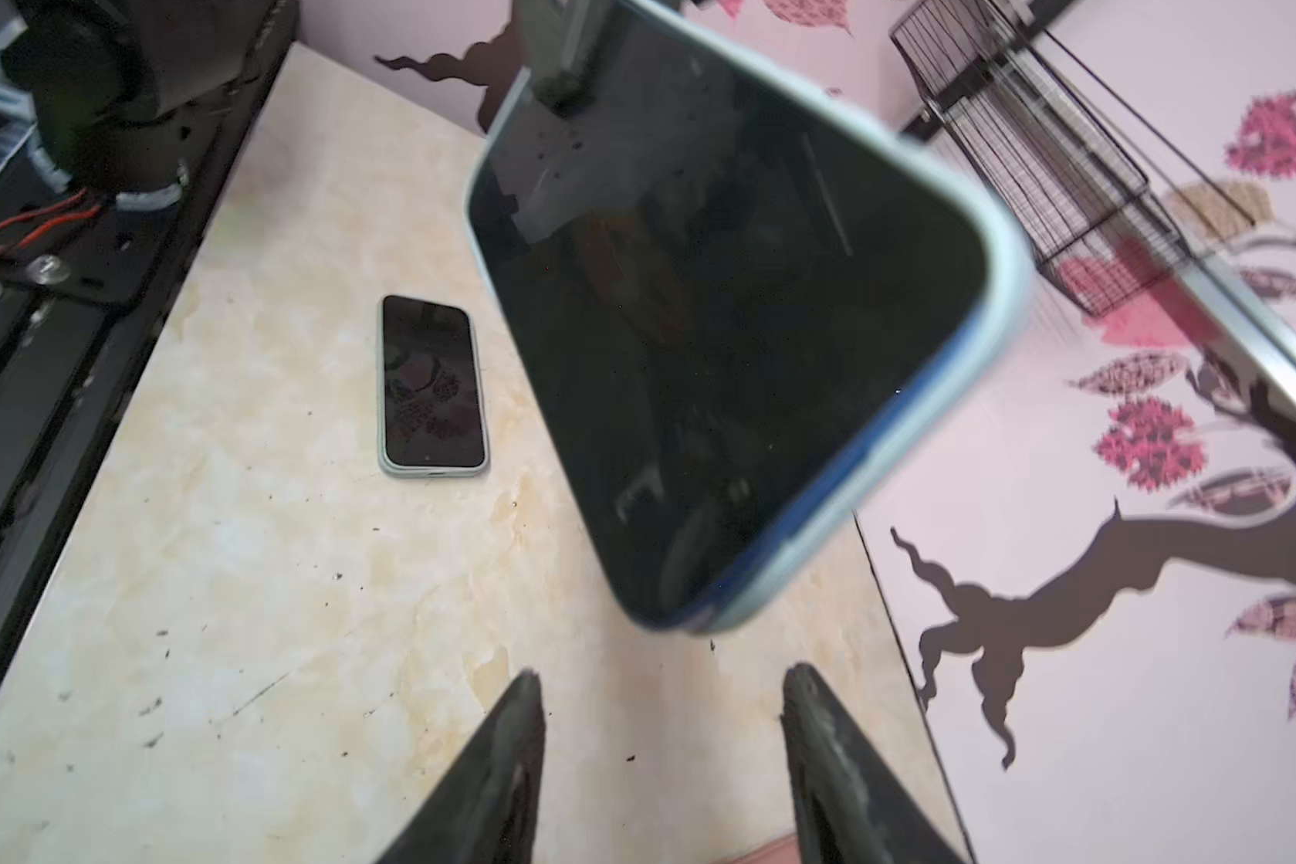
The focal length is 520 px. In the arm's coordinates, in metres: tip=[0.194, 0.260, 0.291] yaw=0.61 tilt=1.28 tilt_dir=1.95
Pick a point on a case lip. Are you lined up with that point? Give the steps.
Case lip: at (992, 279)
Going straight down, the gripper lands at: (330, 828)
Offset right in the image ≈ -0.018 m, ignoring height (the point only appears right of the landing spot because of the viewpoint)
Offset up in the image ≈ 0.020 m
Image right, in the arm's axes = (cos(yaw), sin(yaw)) = (cos(0.61), sin(0.61)) = (0.820, 0.573)
Image up, in the arm's axes = (-sin(yaw), cos(yaw)) = (-0.573, 0.820)
Move = offset right × image right + offset up × image up = -0.018 × (0.820, 0.573) + 0.020 × (-0.573, 0.820) = (-0.026, 0.006) m
New position = tip + move = (0.194, 0.260) + (-0.026, 0.006) = (0.168, 0.266) m
Distance to move = √((-0.026)² + 0.006²) = 0.027 m
Lined up (within 0.02 m)? 0.027 ≥ 0.02, so no
